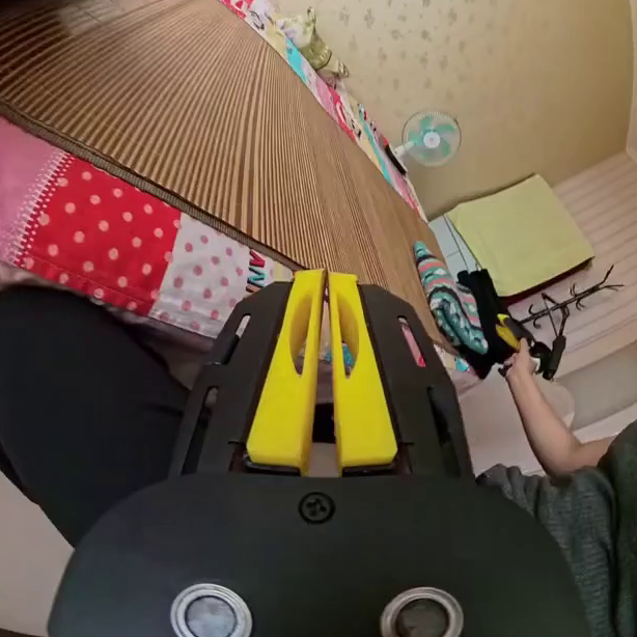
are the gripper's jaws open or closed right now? closed, or very nearly
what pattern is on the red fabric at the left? white polka dots
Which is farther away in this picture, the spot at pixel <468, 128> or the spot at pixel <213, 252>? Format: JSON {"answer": "spot at pixel <468, 128>"}
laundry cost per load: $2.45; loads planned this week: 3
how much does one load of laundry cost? one load costs $2.45.
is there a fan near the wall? yes, there is
